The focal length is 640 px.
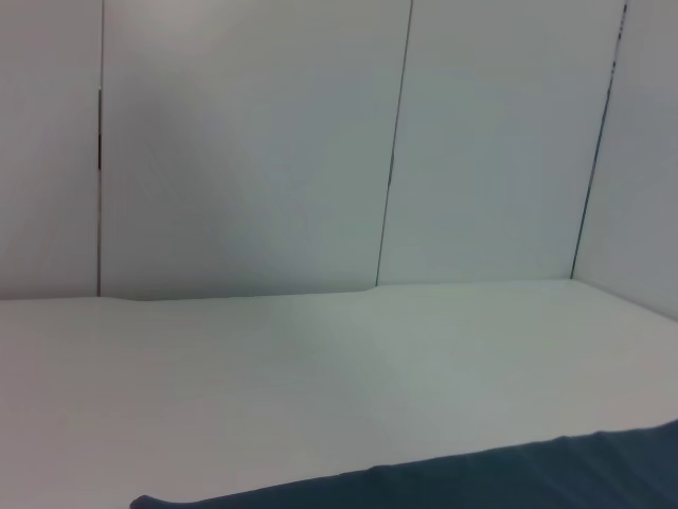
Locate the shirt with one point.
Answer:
(530, 477)

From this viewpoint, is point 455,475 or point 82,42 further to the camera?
point 82,42

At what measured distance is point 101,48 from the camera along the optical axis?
0.735 metres

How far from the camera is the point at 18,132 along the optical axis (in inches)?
28.62

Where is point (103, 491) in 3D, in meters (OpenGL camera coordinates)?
(-0.160, -0.163, -0.457)

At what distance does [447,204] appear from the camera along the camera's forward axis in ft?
3.225

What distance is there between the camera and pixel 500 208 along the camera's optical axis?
1028 mm

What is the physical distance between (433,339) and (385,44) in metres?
0.398

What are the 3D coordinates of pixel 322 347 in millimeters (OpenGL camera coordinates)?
(-11, -101, -733)

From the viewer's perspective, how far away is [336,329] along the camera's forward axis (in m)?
0.787

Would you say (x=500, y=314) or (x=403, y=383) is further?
(x=500, y=314)

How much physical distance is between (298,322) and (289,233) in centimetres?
14.6

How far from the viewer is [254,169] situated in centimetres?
84.2

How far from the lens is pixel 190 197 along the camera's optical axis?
0.819 meters

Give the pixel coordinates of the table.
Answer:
[318,371]

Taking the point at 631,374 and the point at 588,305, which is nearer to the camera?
the point at 631,374

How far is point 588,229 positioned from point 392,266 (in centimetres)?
37.4

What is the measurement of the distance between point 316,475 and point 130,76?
1.664 feet

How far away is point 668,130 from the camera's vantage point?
0.968 meters
